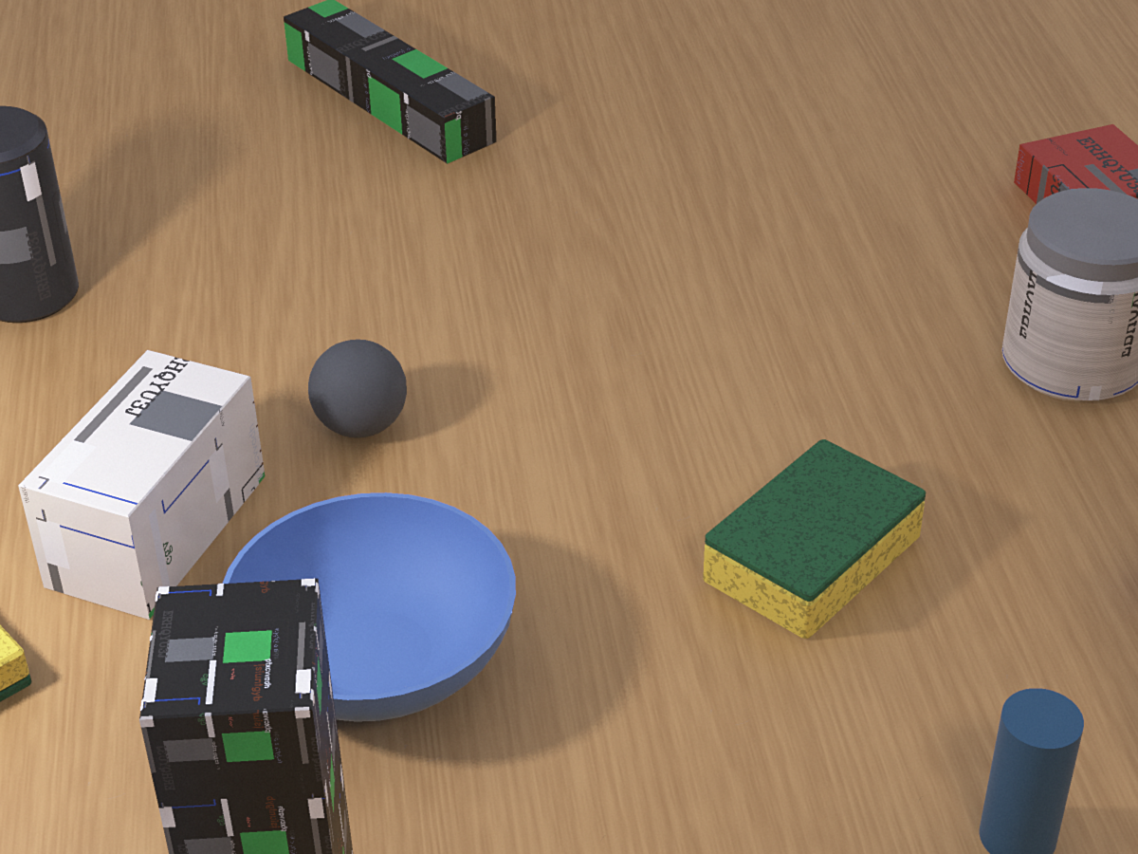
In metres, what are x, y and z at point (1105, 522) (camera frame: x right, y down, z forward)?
(0.295, 0.052, 1.071)

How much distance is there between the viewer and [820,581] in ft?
3.246

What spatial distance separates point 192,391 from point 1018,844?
48.7cm

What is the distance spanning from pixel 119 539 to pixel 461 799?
22.3 cm

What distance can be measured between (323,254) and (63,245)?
6.61 inches

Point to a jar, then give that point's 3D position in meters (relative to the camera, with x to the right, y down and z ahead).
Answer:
[1076,297], at (0.287, -0.073, 1.102)

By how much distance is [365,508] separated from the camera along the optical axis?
1026mm

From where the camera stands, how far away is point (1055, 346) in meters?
1.128

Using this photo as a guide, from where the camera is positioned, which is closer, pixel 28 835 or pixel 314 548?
pixel 28 835

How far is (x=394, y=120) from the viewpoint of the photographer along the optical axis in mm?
1396

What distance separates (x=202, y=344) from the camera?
1.206 meters

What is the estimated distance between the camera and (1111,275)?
1.092 meters

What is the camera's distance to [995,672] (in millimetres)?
985

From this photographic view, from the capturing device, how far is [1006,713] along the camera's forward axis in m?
0.856

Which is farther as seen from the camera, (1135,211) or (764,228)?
(764,228)

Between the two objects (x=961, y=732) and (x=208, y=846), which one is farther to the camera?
(x=961, y=732)

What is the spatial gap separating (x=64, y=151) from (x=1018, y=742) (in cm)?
84.2

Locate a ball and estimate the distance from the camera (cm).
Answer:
(357, 388), 109.6 cm

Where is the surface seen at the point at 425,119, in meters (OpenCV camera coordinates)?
(-0.100, -0.215, 1.362)
